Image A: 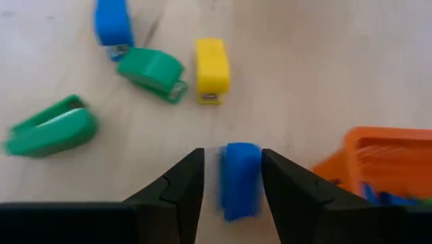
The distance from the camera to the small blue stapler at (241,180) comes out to 11 cm.
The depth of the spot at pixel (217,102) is 14 cm.
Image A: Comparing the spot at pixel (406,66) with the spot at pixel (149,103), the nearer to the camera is the spot at pixel (149,103).
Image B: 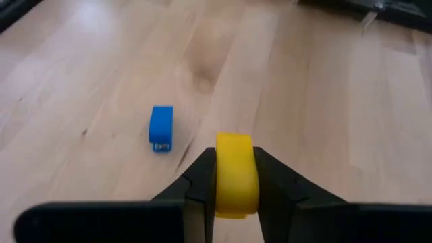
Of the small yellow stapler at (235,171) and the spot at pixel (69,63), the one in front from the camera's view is the small yellow stapler at (235,171).
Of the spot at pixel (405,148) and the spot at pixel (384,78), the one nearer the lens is the spot at pixel (405,148).
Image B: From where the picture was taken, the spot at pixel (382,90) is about 25 cm away.
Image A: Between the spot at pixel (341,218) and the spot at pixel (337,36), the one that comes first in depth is the spot at pixel (341,218).
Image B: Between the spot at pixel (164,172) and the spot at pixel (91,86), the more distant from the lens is the spot at pixel (91,86).
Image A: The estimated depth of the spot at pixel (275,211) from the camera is 9 cm.
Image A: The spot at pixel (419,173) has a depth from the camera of 13 cm.
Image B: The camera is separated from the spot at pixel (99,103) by 20 cm.
